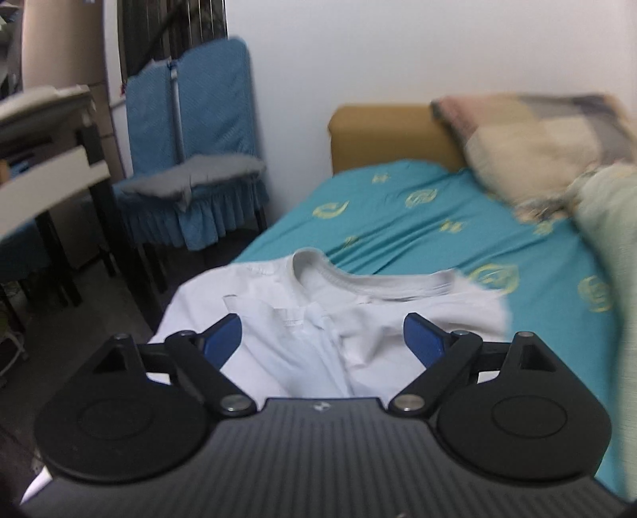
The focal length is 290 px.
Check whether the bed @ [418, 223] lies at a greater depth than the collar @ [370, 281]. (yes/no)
Yes.

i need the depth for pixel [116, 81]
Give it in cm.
~122.0 centimeters.

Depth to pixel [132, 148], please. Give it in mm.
~1186 millimeters.

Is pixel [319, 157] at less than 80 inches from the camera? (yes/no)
Yes.

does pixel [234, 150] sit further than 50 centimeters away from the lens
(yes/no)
Yes.

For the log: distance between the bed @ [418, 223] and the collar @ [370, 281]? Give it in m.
~0.190 meters.

